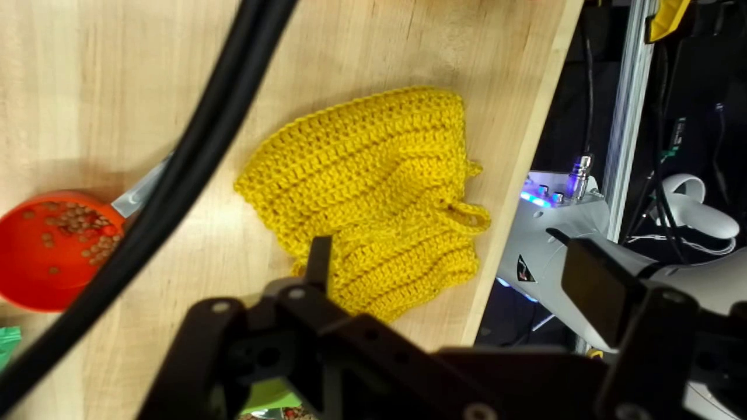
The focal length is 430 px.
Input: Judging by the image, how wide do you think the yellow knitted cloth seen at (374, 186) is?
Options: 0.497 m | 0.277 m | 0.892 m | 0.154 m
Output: 0.154 m
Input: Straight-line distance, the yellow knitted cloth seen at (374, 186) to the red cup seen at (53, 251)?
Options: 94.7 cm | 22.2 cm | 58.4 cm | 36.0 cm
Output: 22.2 cm
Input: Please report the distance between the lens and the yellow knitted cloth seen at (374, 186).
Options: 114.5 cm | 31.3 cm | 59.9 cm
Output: 31.3 cm
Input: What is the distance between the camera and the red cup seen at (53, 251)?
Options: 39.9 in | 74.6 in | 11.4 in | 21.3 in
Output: 11.4 in
